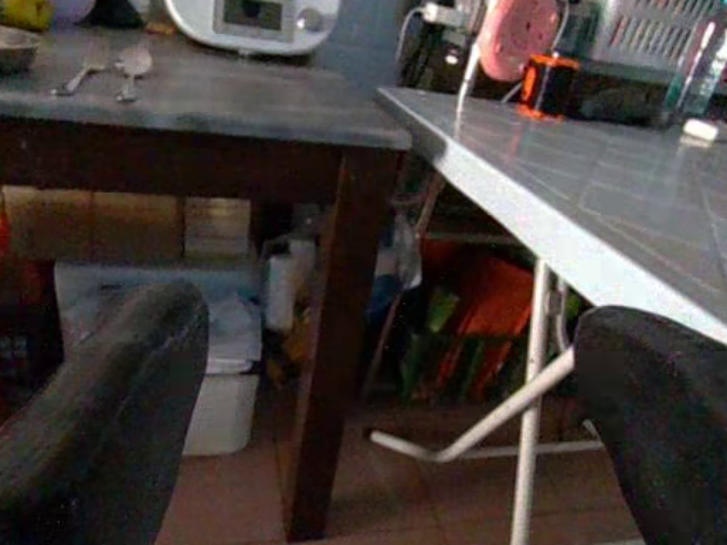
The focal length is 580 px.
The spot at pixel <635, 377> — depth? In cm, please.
8.4 centimeters
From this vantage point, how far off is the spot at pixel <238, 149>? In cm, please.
58.7 centimeters
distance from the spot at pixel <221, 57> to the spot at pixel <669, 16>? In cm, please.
74.8 centimeters
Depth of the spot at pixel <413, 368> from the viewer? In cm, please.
120.6 centimeters
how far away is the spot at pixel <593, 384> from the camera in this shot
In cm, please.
9.8 centimeters
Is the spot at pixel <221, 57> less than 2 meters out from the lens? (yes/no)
yes
